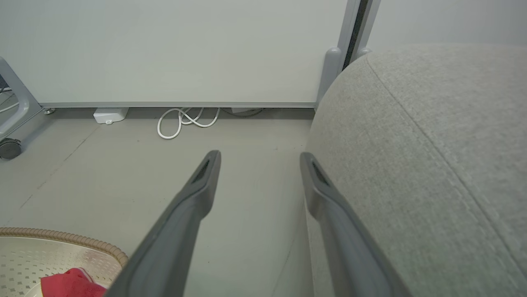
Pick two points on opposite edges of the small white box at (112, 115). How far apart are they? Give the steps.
Real size ≈ 9.9 cm
Endpoints: (94, 116), (125, 115)
Size in the image = √((125 - 94)² + (116 - 115)²) = 31 px
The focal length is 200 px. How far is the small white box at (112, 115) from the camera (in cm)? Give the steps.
Depth = focal length × real size / size in the image = 200 × 9.9 / 31 = 63.9 cm
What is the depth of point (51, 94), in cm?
61.6
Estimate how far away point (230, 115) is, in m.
0.71
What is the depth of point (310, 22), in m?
0.47
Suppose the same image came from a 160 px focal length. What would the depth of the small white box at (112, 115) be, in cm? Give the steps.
Depth = focal length × real size / size in the image = 160 × 9.9 / 31 = 51.1 cm
